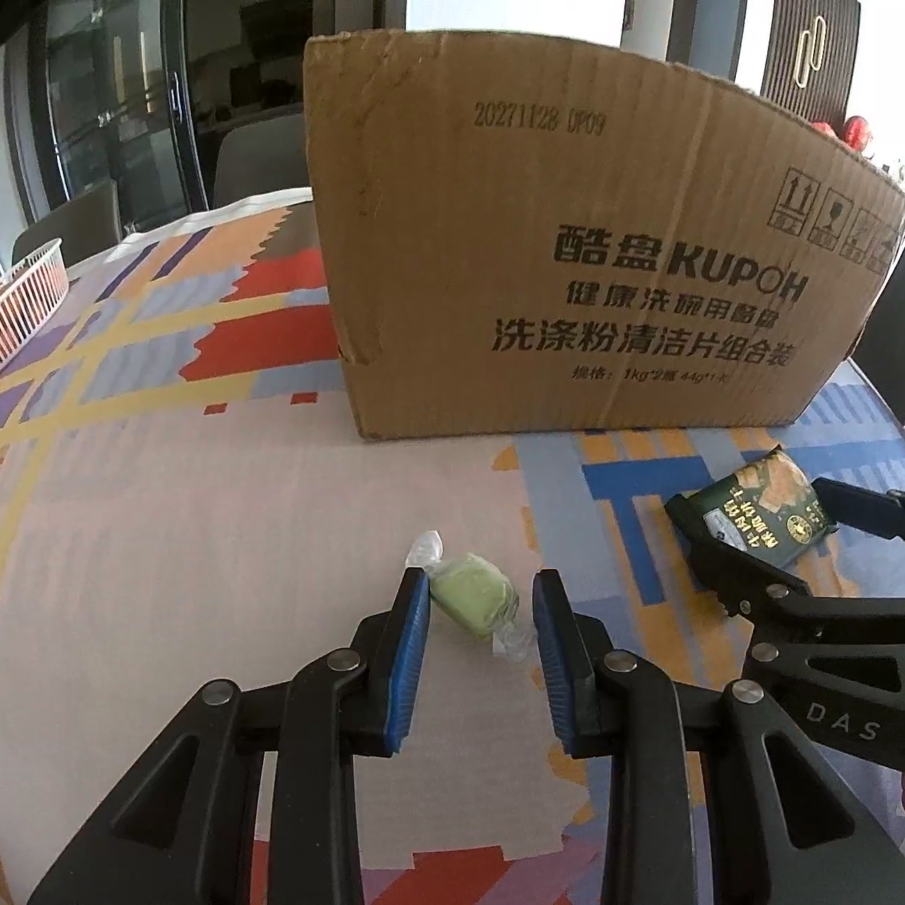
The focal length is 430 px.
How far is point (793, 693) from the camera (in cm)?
7.2
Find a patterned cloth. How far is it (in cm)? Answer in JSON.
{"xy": [163, 507], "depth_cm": 14.8}
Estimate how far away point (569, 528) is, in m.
0.15
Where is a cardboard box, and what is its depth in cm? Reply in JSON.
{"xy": [561, 234], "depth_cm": 10.4}
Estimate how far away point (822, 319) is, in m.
0.13
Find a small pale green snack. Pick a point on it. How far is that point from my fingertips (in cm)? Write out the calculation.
Where the fingertips would meet: at (479, 584), depth ≈ 13.1 cm
Small pale green snack: at (472, 589), depth ≈ 11.6 cm
Forward = object depth − fingertip depth = 11.6 − 13.1 = -1.5 cm
Right of the fingertips ≈ -0.2 cm
Down from the fingertips ≈ -0.3 cm
Distance = √(forward² + right² + down²) = √((-1.5)² + (-0.2)² + (-0.3)²) = 1.5 cm
